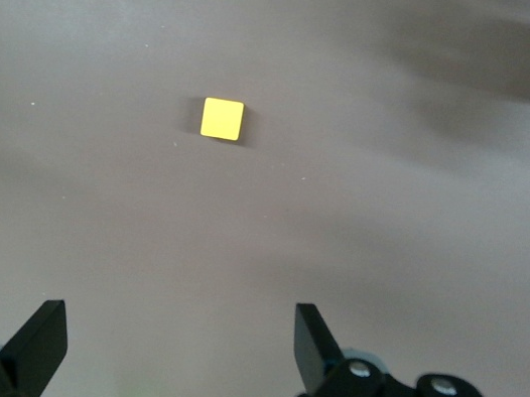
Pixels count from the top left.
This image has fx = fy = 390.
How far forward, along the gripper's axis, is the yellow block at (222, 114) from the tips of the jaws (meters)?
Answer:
0.364 meters
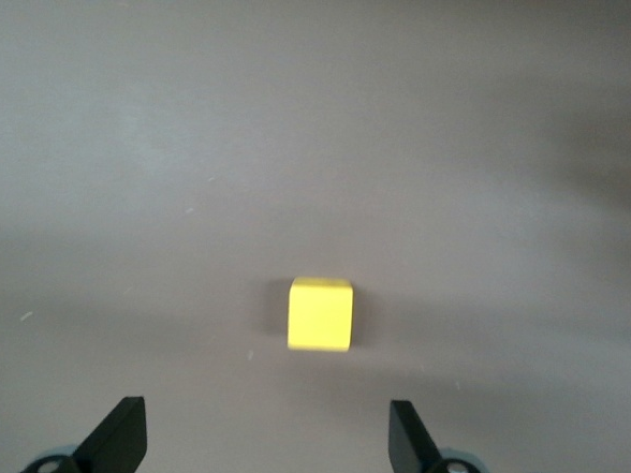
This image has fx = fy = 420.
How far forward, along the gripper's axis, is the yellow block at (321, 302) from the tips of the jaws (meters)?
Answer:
0.172 meters
